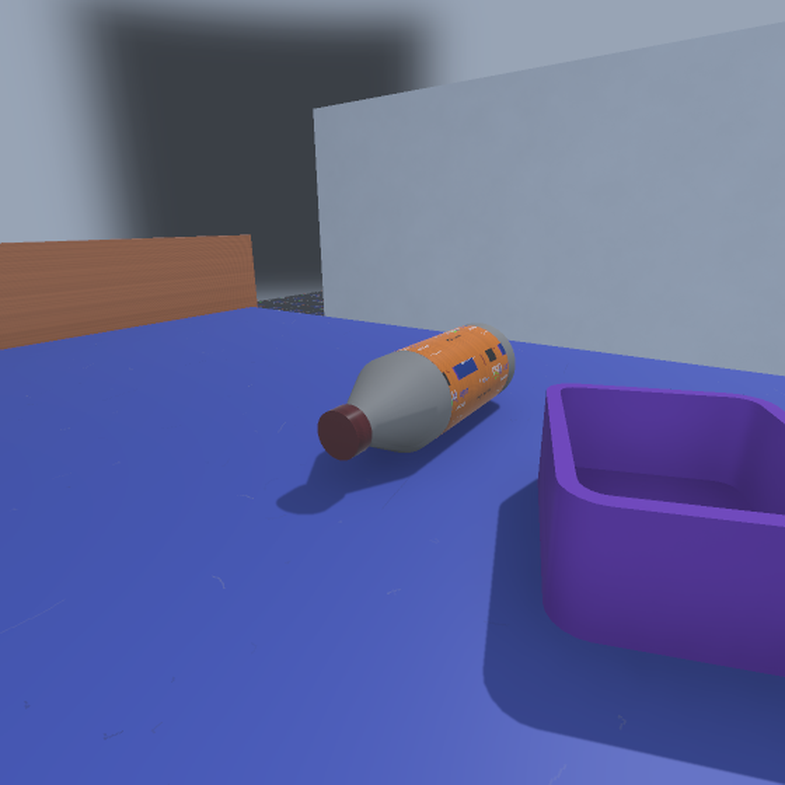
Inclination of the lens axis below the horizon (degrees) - 19°
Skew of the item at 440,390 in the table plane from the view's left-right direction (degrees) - 56°
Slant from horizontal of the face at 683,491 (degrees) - 0°
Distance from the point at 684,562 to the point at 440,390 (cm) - 17 centimetres
